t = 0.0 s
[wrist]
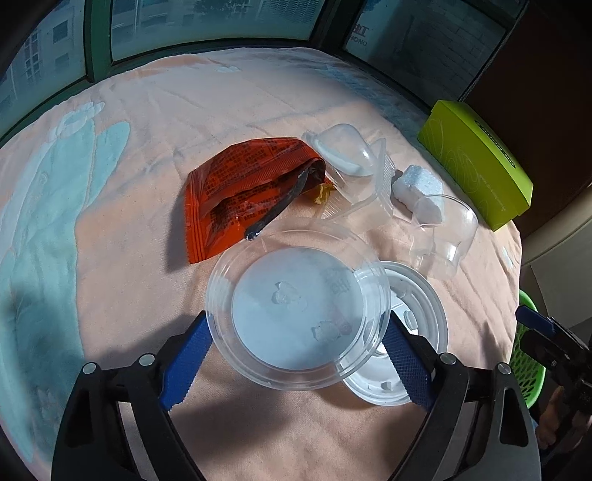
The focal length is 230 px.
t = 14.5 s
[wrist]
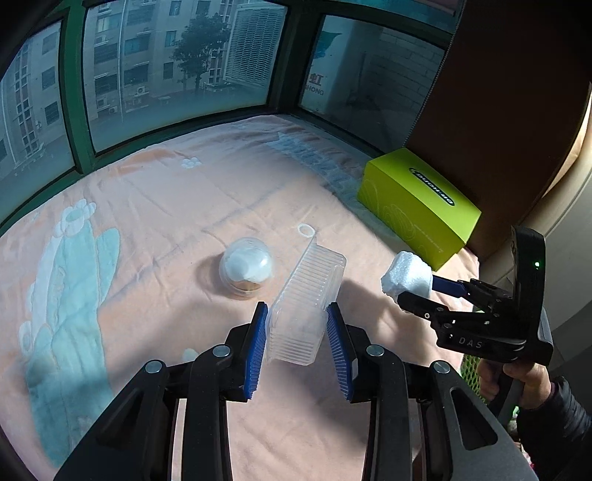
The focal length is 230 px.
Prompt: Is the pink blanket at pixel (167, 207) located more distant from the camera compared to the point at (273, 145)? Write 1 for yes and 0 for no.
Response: 0

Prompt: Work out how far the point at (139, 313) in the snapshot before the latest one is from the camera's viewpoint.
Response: about 108 millimeters

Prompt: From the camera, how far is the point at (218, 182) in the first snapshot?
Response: about 132 millimeters

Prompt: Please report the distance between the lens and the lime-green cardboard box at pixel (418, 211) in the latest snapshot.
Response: about 317 millimeters

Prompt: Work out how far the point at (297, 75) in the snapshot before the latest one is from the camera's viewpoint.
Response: about 310 millimeters

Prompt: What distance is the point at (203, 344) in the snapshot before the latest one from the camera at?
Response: about 98 millimeters

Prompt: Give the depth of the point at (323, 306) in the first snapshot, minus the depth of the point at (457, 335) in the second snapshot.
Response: -26 millimeters

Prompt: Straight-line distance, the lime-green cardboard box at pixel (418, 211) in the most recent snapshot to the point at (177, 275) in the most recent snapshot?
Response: about 355 millimeters

